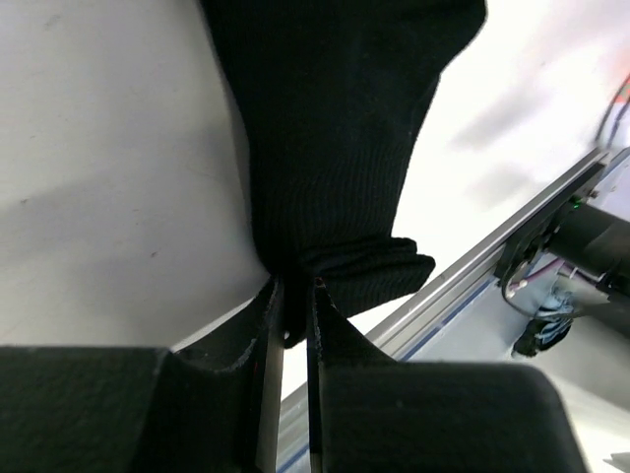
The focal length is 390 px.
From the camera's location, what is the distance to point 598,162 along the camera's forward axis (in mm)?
435

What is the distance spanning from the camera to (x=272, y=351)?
0.078m

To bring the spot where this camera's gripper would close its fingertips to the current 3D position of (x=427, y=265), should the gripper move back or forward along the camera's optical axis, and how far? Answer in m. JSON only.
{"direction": "forward", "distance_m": 0.033}

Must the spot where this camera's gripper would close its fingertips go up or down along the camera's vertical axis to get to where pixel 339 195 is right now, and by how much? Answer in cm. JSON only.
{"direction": "up", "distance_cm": 3.3}

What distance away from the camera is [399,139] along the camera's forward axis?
14.5 centimetres

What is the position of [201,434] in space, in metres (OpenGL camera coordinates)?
(-0.012, -0.020, -0.040)

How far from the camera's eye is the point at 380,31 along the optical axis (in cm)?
11.4

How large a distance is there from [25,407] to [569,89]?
0.329 meters

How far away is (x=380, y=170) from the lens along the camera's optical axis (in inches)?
5.79

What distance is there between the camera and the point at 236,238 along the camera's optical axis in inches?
5.06

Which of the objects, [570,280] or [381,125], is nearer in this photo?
[381,125]

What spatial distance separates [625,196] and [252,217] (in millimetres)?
711

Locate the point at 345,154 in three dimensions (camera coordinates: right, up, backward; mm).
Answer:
(11, 29, -131)

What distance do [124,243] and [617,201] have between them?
75.7cm

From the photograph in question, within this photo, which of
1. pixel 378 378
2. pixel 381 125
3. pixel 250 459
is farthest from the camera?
pixel 381 125

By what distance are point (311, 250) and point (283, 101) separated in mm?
59

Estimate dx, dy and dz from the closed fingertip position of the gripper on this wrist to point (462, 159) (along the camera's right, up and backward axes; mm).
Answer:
(87, 61, -60)

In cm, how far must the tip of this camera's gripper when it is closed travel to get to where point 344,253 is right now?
2.3

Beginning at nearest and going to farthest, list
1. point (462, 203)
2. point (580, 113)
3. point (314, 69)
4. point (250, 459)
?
point (250, 459) < point (314, 69) < point (462, 203) < point (580, 113)

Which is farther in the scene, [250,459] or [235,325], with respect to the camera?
[235,325]

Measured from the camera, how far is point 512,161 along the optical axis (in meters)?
0.263

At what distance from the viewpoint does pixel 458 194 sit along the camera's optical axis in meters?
0.232

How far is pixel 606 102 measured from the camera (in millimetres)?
345

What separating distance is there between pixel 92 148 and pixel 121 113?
0.010 metres

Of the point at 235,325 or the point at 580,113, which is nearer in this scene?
the point at 235,325

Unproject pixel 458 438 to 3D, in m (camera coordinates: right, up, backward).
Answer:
(0.011, -0.016, -0.030)

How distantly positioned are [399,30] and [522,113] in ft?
0.503
